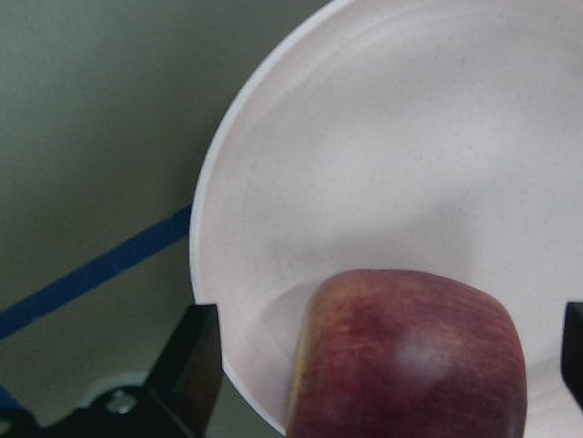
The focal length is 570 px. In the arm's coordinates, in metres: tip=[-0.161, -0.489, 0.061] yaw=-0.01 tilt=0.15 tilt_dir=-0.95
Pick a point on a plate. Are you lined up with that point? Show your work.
Plate: pixel (499, 118)
Spot straight below the gripper: (388, 322)
Offset right in the image ~ 0.045 m
Offset up in the image ~ 0.045 m
Image right, in the arm's axes = (cos(yaw), sin(yaw)) = (cos(-0.01), sin(-0.01)) = (1.000, -0.010)
Image up, in the arm's axes = (-sin(yaw), cos(yaw)) = (0.010, 1.000)
Move = offset right * image right + offset up * image up = 0.045 * (1.000, -0.010) + 0.045 * (0.010, 1.000) = (0.045, 0.045) m
Target = tip + move = (-0.161, -0.489) + (0.045, 0.045) = (-0.116, -0.444) m
Length of the move = sqrt(0.045**2 + 0.045**2) = 0.064 m
Lined up (within 0.02 m)? 0.064 >= 0.02, so no
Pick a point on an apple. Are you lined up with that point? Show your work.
Apple: pixel (409, 388)
Spot straight below the gripper: (388, 322)
Offset right in the image ~ 0.003 m
Offset up in the image ~ -0.011 m
Image right, in the arm's axes = (cos(yaw), sin(yaw)) = (cos(-0.01), sin(-0.01)) = (1.000, -0.010)
Image up, in the arm's axes = (-sin(yaw), cos(yaw)) = (0.010, 1.000)
Move = offset right * image right + offset up * image up = 0.003 * (1.000, -0.010) + (-0.011) * (0.010, 1.000) = (0.003, -0.011) m
Target = tip + move = (-0.161, -0.489) + (0.003, -0.011) = (-0.158, -0.500) m
Length of the move = sqrt(0.003**2 + (-0.011)**2) = 0.011 m
Lined up (within 0.02 m)? 0.011 < 0.02, so yes
